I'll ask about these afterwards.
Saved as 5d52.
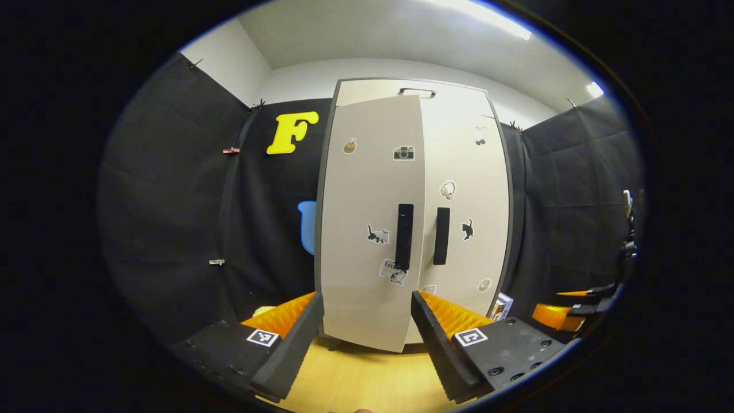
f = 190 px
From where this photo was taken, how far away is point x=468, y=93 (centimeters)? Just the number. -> 41.3
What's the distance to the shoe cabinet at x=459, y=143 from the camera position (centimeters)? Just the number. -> 39.5
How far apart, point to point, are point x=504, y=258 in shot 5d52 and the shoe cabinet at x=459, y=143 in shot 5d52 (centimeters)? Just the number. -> 35.8
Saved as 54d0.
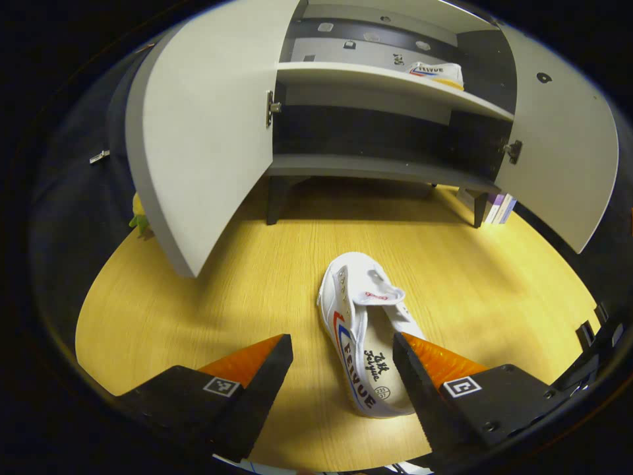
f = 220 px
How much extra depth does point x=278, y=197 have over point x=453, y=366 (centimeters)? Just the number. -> 28.0
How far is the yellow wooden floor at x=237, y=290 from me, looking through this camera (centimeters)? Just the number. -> 25.5
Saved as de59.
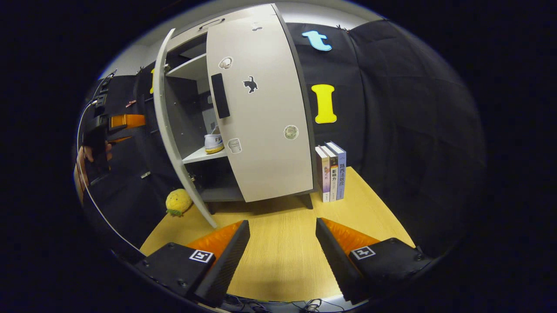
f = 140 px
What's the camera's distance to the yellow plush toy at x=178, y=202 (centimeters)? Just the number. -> 58.2
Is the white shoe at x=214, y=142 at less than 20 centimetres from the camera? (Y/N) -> N
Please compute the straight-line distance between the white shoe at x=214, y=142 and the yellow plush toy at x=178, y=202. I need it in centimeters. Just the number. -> 48.7
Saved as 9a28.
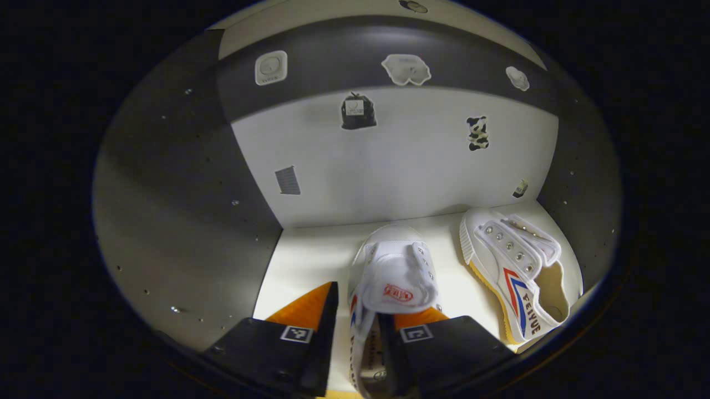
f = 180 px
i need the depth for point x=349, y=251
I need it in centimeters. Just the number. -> 22.7
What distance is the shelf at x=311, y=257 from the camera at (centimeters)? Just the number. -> 22.4
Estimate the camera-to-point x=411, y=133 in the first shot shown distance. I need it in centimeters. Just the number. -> 33.5
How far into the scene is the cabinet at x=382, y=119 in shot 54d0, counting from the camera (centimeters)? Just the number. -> 47.5
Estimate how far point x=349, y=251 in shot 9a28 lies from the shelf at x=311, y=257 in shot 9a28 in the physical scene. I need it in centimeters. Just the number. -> 5.3
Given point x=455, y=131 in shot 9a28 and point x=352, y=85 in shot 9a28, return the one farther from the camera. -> point x=455, y=131 in shot 9a28
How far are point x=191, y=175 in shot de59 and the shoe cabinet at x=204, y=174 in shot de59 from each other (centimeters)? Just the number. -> 12.1
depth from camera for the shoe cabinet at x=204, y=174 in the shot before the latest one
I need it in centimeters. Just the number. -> 63.1
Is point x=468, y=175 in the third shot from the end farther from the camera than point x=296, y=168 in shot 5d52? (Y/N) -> N
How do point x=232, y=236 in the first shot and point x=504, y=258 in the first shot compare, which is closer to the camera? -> point x=504, y=258 in the first shot
